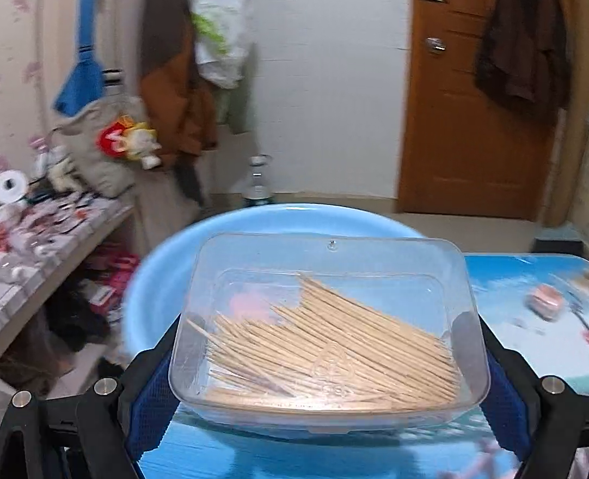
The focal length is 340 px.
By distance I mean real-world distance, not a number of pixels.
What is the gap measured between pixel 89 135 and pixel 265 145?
38.77 inches

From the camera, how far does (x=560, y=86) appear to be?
3.524ft

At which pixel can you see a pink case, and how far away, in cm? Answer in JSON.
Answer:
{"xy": [545, 297], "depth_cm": 30.6}

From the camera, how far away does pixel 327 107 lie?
5.022ft

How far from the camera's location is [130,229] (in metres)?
1.09

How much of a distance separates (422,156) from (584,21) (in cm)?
119.9

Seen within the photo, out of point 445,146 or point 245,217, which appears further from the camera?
point 445,146

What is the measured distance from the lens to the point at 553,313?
29.2cm

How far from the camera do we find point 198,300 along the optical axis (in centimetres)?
10.3

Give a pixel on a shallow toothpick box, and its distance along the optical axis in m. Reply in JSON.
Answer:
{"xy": [330, 321], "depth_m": 0.100}

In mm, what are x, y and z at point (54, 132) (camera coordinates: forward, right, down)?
(976, -920, -379)

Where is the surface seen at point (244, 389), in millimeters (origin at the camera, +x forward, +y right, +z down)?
(87, -15, 42)

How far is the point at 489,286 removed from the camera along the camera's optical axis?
37.5cm

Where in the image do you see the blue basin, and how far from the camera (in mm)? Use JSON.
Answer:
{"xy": [156, 289], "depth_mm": 256}

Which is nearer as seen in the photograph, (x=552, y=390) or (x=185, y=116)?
(x=552, y=390)

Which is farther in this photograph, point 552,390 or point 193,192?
point 193,192

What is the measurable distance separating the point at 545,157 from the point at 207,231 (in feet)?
6.21

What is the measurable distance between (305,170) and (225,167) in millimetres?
438

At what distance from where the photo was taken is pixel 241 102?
1.33 m

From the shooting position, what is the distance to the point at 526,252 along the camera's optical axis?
4.490 ft
